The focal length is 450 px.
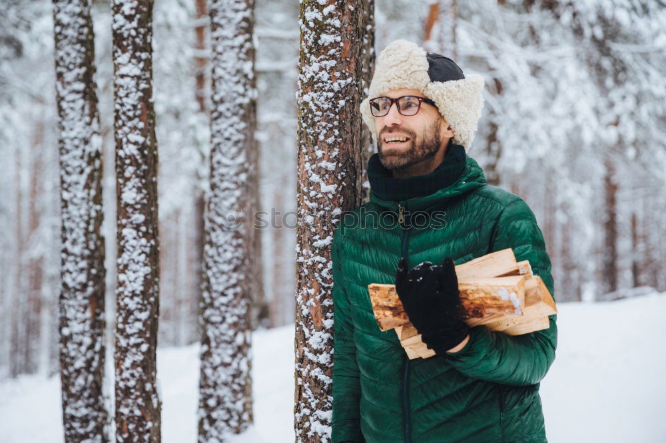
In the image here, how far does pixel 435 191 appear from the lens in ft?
6.36

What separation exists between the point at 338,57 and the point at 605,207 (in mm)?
15027

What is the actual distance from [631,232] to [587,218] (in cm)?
936

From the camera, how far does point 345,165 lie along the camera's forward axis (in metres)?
2.63

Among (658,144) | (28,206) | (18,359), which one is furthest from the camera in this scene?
(28,206)

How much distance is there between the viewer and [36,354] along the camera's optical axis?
22328 millimetres

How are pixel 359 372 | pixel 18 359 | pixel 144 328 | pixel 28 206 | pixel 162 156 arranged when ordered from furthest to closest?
1. pixel 28 206
2. pixel 18 359
3. pixel 162 156
4. pixel 144 328
5. pixel 359 372

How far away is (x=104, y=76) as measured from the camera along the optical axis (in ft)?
31.5

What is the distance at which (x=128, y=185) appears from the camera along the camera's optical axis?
3.84 m

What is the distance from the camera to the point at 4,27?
802cm

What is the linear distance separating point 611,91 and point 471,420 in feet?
26.1

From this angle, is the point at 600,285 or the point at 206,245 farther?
the point at 600,285

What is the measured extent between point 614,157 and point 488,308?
13498mm

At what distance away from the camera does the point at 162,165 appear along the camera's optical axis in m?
13.2

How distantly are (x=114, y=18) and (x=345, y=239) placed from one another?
9.95 ft

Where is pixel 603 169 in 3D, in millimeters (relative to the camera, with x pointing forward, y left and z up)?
(11828, -7069, 1365)

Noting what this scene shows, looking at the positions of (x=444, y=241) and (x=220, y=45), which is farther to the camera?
(x=220, y=45)

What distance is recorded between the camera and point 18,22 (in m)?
7.95

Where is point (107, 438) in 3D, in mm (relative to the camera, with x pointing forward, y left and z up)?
(4453, 2216, -2138)

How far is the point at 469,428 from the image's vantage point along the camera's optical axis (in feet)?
5.81

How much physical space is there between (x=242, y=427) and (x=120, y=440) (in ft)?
4.10

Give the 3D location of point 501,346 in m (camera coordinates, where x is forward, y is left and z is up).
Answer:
(1.63, -0.61, -0.45)

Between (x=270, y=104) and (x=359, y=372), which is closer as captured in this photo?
(x=359, y=372)
